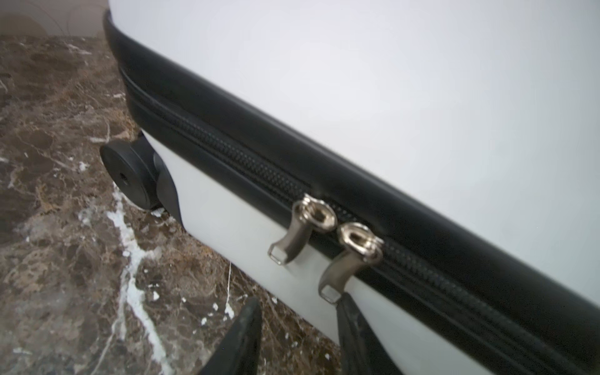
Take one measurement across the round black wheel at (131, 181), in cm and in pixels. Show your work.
Actual span ≈ 5.2 cm
Opposite edges: (124, 141), (136, 205)
Apparent span = √((136 − 124)² + (205 − 141)²) = 65 px
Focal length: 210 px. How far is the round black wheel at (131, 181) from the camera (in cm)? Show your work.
Depth = focal length × actual span ÷ apparent span = 210 × 5.2 ÷ 65 = 16.8 cm
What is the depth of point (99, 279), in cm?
14.8
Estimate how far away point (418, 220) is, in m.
0.06
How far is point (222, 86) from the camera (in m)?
0.07
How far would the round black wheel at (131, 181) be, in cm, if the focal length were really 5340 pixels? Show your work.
Depth = focal length × actual span ÷ apparent span = 5340 × 5.2 ÷ 65 = 427.2 cm
